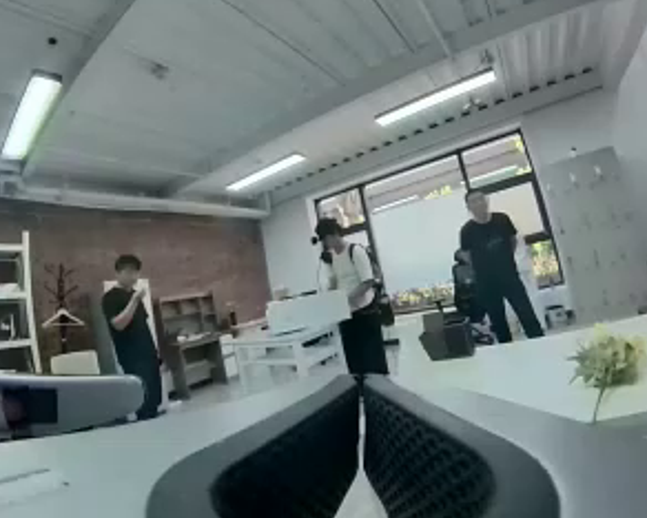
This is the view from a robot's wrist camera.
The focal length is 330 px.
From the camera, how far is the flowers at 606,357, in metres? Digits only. 0.53
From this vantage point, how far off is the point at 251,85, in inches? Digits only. 103
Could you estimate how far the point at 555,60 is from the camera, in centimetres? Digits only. 271
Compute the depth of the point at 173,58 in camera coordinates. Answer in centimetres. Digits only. 208
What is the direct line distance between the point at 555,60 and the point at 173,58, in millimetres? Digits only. 3746
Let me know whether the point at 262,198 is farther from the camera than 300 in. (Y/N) N
